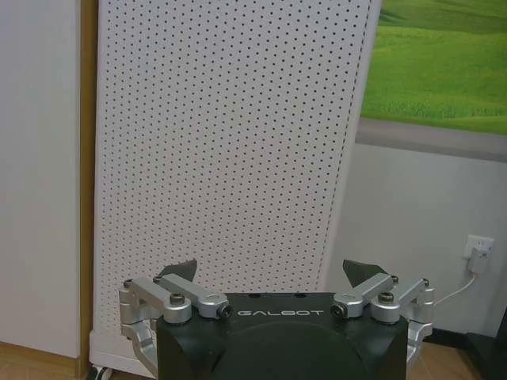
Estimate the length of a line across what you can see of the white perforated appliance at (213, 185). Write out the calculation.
Real span ≈ 53.5 cm
Endpoints: (96, 182), (343, 189)
Span in pixels = √((343 - 96)² + (189 - 182)²) = 247 px
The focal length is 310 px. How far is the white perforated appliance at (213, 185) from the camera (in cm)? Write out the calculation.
Distance from the camera = focal length · real span / span in pixels = 310 · 53.5 / 247 = 67.1 cm
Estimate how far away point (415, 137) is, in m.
1.02
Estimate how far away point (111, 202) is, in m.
0.70
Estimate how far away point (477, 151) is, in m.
1.00
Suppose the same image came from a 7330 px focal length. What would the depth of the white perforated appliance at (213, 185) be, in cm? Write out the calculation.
Distance from the camera = focal length · real span / span in pixels = 7330 · 53.5 / 247 = 1587.7 cm
